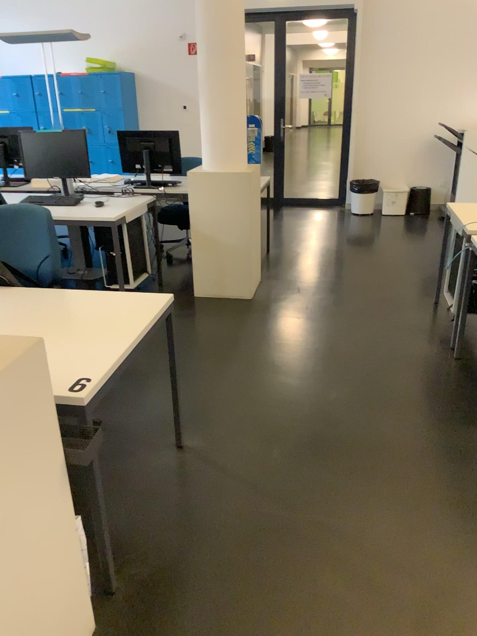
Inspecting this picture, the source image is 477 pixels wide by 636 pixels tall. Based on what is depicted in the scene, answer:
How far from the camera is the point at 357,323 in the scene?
3.60m

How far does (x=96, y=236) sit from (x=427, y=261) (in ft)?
9.68

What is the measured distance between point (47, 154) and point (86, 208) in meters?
0.70

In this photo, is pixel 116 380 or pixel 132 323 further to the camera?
pixel 116 380

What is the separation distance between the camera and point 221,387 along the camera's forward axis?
287 centimetres

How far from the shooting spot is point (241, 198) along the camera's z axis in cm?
383

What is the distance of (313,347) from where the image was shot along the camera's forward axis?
328 centimetres

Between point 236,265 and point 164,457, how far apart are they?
199cm

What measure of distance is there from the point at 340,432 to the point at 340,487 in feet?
1.23

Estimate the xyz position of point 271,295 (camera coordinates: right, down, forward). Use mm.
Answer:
(260, -120, 4137)

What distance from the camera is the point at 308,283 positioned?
4.37 m

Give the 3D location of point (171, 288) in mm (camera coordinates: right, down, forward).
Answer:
(-542, -187, 4355)

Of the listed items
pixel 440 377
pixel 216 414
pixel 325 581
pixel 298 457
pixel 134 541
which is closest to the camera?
pixel 325 581

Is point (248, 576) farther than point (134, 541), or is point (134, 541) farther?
point (134, 541)

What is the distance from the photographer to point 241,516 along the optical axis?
1.97 m

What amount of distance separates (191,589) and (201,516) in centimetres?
30

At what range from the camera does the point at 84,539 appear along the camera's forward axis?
180cm

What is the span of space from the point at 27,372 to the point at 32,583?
1.64ft

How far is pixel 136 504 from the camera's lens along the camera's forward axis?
2.04m

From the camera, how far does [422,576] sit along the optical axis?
1.71m

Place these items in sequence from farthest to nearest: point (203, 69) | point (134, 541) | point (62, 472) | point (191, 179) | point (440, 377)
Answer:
point (191, 179) > point (203, 69) > point (440, 377) > point (134, 541) > point (62, 472)

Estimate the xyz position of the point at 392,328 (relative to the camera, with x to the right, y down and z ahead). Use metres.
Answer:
(1.02, 0.11, 3.50)

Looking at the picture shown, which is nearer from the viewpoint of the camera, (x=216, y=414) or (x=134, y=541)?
(x=134, y=541)
